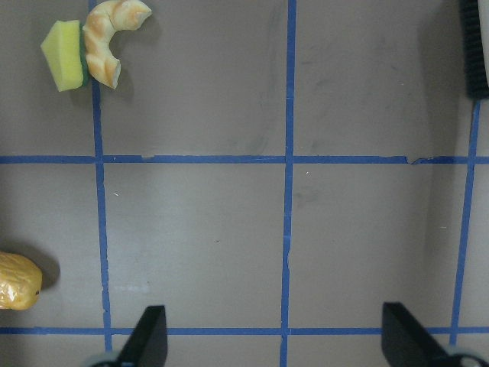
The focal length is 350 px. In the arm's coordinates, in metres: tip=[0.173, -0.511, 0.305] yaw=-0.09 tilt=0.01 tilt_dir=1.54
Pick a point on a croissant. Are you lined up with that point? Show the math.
Croissant: at (111, 34)
Where the gripper would land: (256, 208)
Gap right in the image ≈ -0.169 m
Gap up in the image ≈ 0.214 m
Image right, in the arm's axes = (cos(yaw), sin(yaw)) = (cos(-0.09), sin(-0.09)) = (0.996, -0.090)
Image up, in the arm's axes = (-sin(yaw), cos(yaw)) = (0.090, 0.996)
Move = gap right × image right + gap up × image up = -0.169 × (0.996, -0.090) + 0.214 × (0.090, 0.996) = (-0.149, 0.228) m
Goal = tip + move = (0.173, -0.511) + (-0.149, 0.228) = (0.024, -0.283) m
Distance to move = √((-0.149)² + 0.228²) = 0.272 m
Lined up (within 0.02 m)? 0.272 ≥ 0.02, so no
